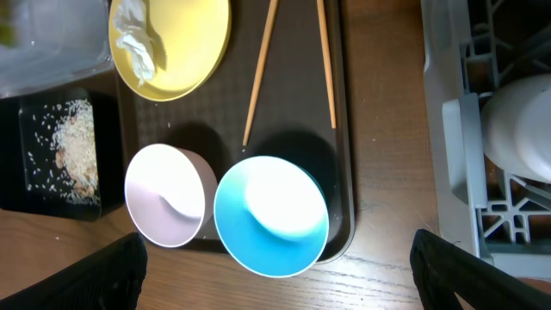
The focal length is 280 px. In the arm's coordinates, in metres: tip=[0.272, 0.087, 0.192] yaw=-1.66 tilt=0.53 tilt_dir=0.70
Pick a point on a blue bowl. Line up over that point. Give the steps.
Blue bowl: at (270, 207)
Spot straight below the gripper: (350, 178)
Error right in the image ≈ -0.086 m
Error up in the image ≈ -0.038 m
Image right, in the arm's axes = (cos(yaw), sin(yaw)) = (cos(-1.66), sin(-1.66)) = (-0.089, -0.996)
Image up, in the arm's axes = (-sin(yaw), cos(yaw)) = (0.996, -0.089)
Move = error right * image right + error up * image up = -0.086 * (-0.089, -0.996) + (-0.038) * (0.996, -0.089) = (-0.030, 0.089) m
New position = tip + move = (0.272, 0.087) + (-0.030, 0.089) = (0.242, 0.176) m
Length of the move = sqrt((-0.030)^2 + 0.089^2) = 0.094 m
Lined up to begin with (within 0.02 m)? 0.094 >= 0.02, so no
